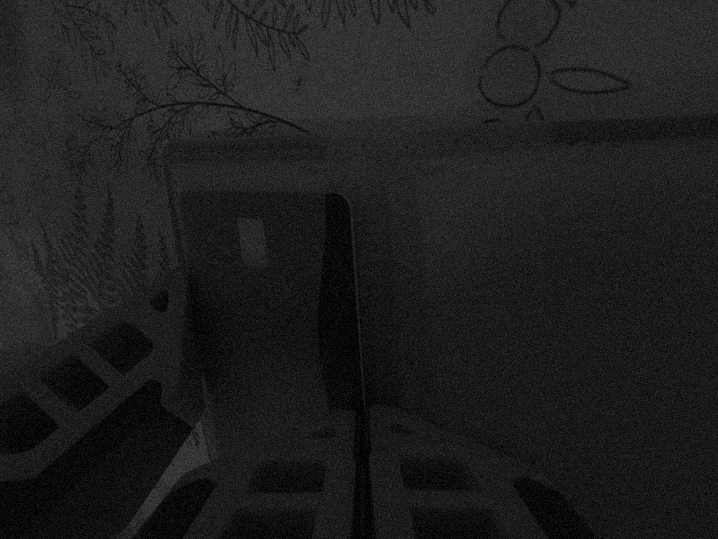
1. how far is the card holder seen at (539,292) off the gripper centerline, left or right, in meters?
0.028 m right
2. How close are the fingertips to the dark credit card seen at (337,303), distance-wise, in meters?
Approximately 0.027 m
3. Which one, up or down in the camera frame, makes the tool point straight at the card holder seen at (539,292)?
Up
